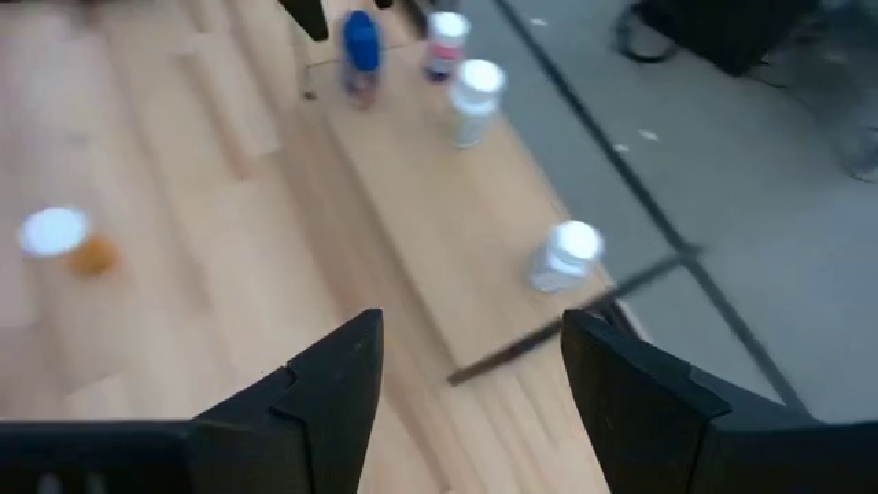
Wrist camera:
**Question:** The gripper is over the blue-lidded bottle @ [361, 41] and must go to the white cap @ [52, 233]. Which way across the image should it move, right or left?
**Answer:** left

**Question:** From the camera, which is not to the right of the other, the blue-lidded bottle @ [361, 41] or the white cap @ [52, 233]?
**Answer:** the white cap

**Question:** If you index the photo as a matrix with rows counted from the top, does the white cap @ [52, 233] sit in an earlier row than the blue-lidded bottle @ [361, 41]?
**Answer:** no

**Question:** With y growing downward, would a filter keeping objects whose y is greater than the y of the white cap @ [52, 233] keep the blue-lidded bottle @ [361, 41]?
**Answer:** no

